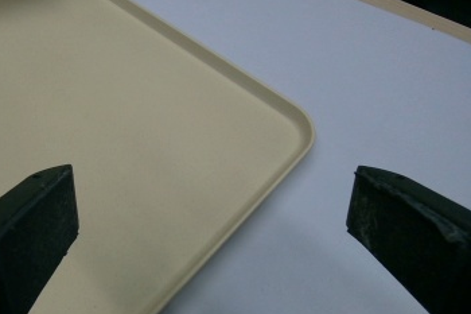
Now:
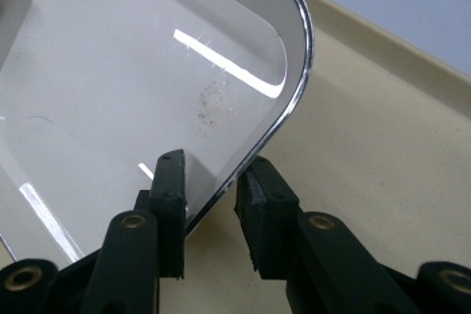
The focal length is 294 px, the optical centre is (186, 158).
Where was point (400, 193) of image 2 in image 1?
[221, 125]
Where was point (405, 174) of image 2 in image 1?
[225, 118]
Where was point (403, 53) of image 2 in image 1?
[226, 67]
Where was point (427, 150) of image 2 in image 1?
[236, 109]
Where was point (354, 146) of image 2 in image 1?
[203, 106]
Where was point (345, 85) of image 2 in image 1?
[202, 81]
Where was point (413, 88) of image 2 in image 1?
[233, 84]
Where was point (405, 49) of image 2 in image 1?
[227, 65]
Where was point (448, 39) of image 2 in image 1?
[252, 69]
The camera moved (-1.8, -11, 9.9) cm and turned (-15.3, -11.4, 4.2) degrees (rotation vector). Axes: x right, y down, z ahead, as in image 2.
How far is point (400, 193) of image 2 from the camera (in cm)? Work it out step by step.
In image 1: (221, 125)
Lens distortion: small
With the camera's turn undone = (221, 125) rotated by (15.3, 11.4, -4.2) degrees = (282, 32)
Disparity in y = 32 − 193 = -161 px
Pixels from centre = 32 − 158 = -126 px
Depth = (focal length × move down − pixels from centre × move ahead) ÷ disparity = (294 × (-11) − (-126) × 9.9) ÷ (-161) = (-3234 − (-1247.4)) ÷ (-161) = -1986.6 ÷ (-161) = 12.3 cm
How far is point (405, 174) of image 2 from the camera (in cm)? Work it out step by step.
In image 1: (225, 118)
Lens distortion: small
With the camera's turn undone = (225, 118) rotated by (15.3, 11.4, -4.2) degrees = (286, 23)
Disparity in y = 23 − 174 = -151 px
Pixels from centre = 23 − 158 = -135 px
Depth = (focal length × move down − pixels from centre × move ahead) ÷ disparity = (294 × (-11) − (-135) × 9.9) ÷ (-151) = (-3234 − (-1336.5)) ÷ (-151) = -1897.5 ÷ (-151) = 12.6 cm
